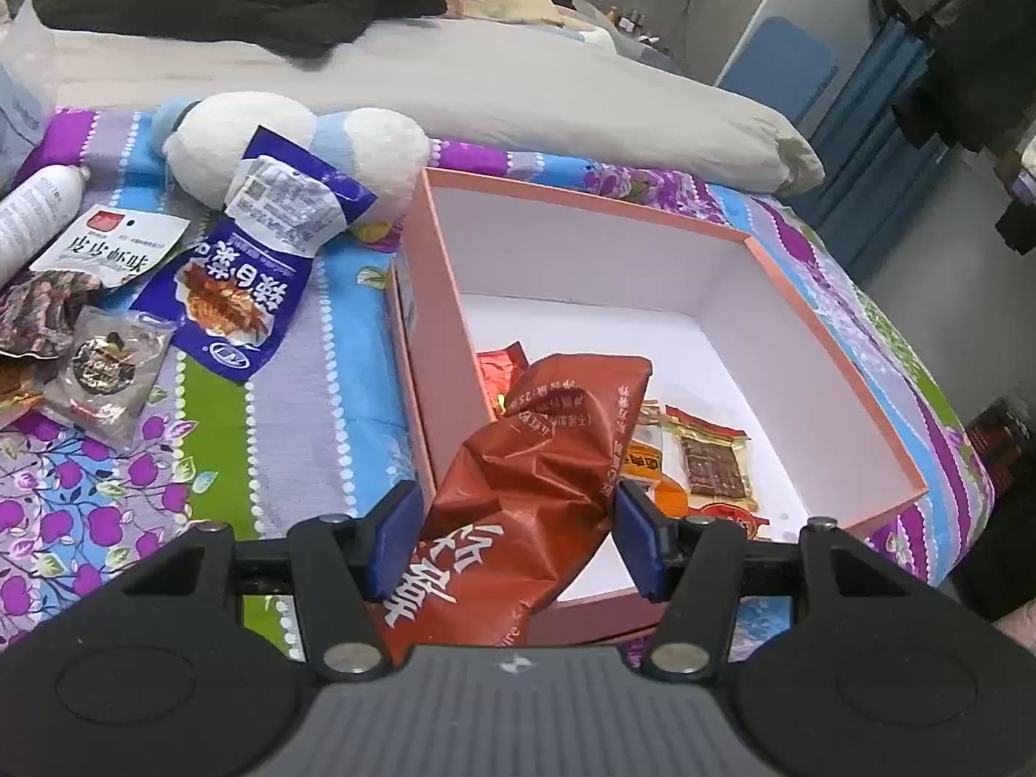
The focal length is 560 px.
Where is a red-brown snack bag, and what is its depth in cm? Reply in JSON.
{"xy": [517, 518], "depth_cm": 13.6}
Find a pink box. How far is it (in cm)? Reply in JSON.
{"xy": [500, 260], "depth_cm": 45.8}
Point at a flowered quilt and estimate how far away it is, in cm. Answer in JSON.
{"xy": [199, 448], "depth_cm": 29.7}
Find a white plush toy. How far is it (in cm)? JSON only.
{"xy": [376, 146], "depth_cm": 41.7}
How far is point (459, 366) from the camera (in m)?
0.278
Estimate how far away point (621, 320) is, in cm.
53.3
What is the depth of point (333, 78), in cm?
58.2
